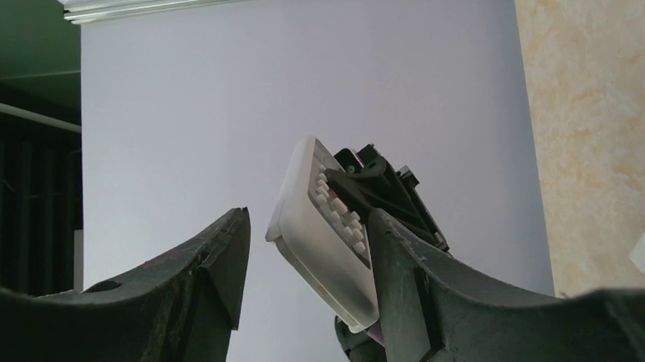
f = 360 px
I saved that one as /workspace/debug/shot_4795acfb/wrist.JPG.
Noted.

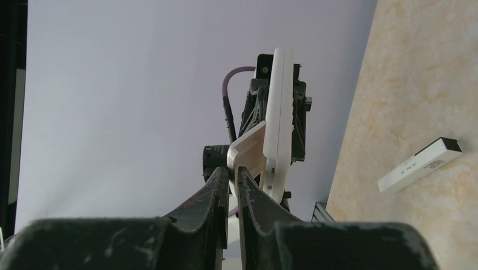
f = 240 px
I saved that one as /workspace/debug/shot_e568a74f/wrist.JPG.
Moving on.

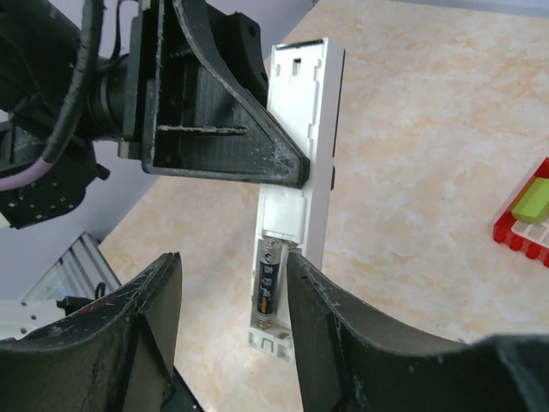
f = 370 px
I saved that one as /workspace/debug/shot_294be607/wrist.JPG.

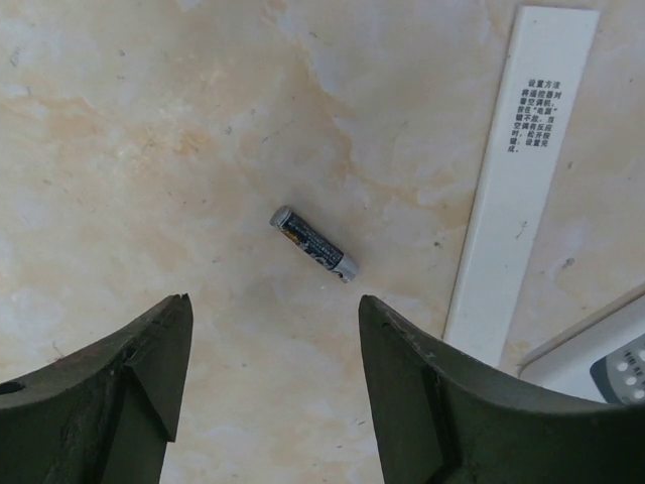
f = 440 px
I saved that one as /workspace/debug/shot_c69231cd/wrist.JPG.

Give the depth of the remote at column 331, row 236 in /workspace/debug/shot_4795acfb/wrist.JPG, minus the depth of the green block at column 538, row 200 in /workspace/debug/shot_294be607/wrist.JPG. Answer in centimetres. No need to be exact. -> -25
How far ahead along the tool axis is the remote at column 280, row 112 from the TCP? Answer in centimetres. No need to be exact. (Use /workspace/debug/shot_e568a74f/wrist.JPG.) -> 3
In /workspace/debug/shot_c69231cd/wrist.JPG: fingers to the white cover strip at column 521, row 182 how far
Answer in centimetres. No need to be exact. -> 11
